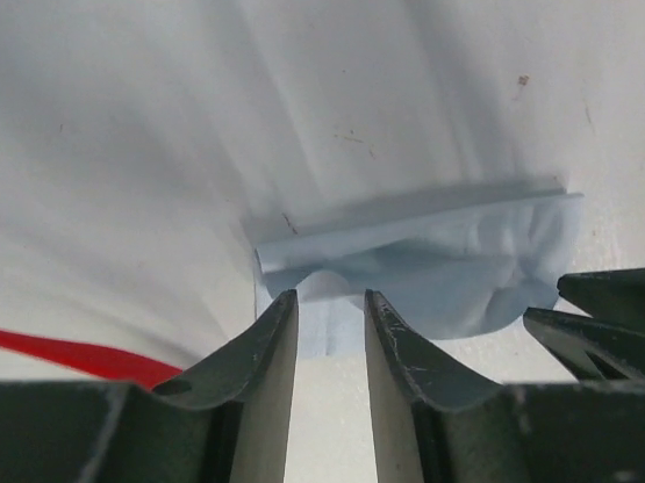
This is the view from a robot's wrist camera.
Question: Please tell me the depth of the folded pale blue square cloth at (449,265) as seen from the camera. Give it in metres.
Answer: 0.191 metres

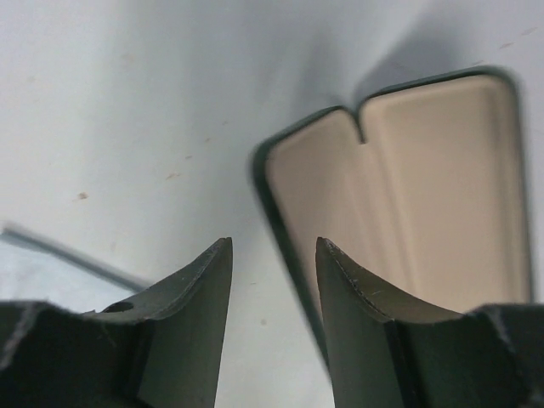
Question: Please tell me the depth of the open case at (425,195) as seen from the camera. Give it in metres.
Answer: 0.202 metres

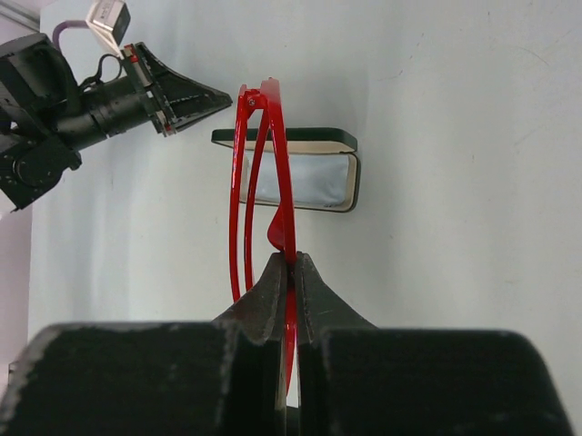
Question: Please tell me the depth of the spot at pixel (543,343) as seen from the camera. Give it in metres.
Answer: 0.329 metres

